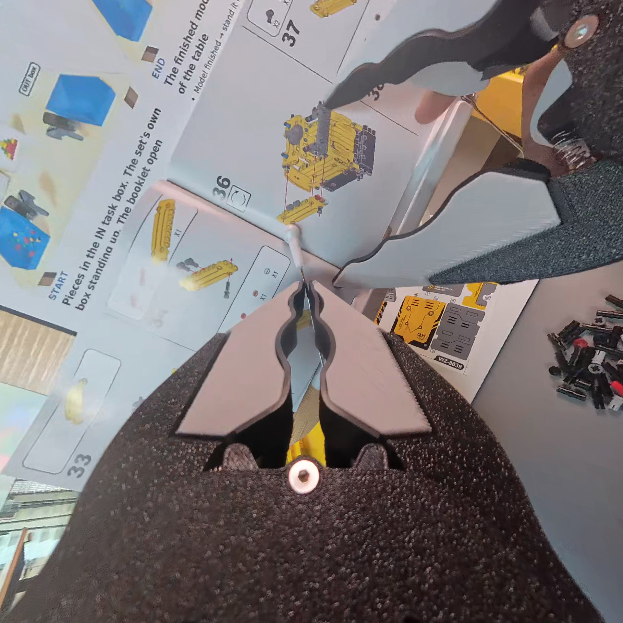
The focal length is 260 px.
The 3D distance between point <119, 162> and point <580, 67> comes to 18.4 centimeters.
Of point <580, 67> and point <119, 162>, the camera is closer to point <580, 67>.
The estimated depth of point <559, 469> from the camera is 19.3 centimeters.
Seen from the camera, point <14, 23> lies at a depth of 12.7 centimeters.
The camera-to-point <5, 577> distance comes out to 187.8 centimeters.
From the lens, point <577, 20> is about 6.1 centimeters away.
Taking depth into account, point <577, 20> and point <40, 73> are 21.6 centimeters apart.
